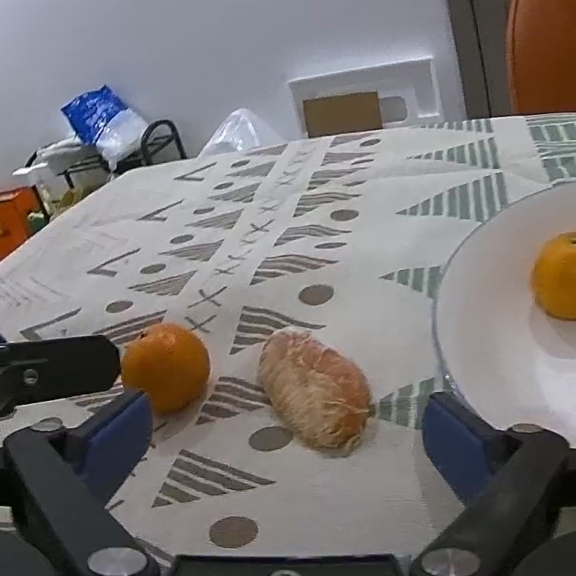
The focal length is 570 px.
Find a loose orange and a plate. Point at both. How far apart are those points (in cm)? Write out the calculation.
Loose orange: pixel (165, 367), depth ≈ 24.6 cm
Plate: pixel (521, 233), depth ≈ 24.9 cm
Offset in the image plane ≈ 17.4 cm
Depth offset = 24.9 - 24.6 = 0.3 cm
Straight-line distance = √(offset in the image plane² + depth offset²) = √(17.4² + 0.3²) = 17.4 cm
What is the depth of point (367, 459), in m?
0.202
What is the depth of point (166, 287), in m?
0.349
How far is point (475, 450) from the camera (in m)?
0.100
